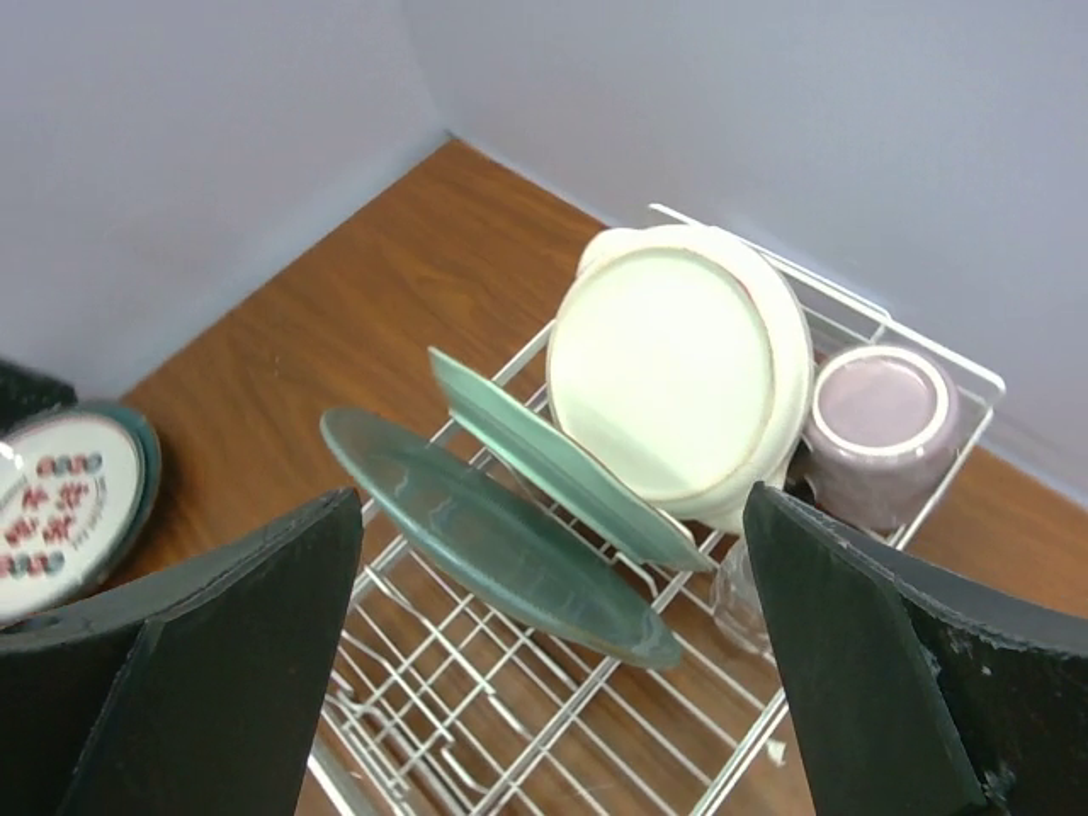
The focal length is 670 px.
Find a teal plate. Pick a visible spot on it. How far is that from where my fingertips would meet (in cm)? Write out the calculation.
Where the fingertips would meet: at (551, 499), depth ≈ 14.9 cm
Teal plate: at (522, 441), depth ≈ 29.7 cm
Forward = object depth - fingertip depth = 29.7 - 14.9 = 14.8 cm
Right of the fingertips ≈ -1.4 cm
Down from the fingertips ≈ -0.8 cm
Distance = √(forward² + right² + down²) = √(14.8² + (-1.4)² + (-0.8)²) = 14.9 cm
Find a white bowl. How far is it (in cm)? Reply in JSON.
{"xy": [677, 347], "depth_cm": 40.2}
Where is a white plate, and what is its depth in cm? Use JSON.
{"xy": [73, 466], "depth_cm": 61.3}
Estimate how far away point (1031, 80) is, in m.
0.306
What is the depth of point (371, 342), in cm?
64.2
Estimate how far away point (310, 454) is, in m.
0.590
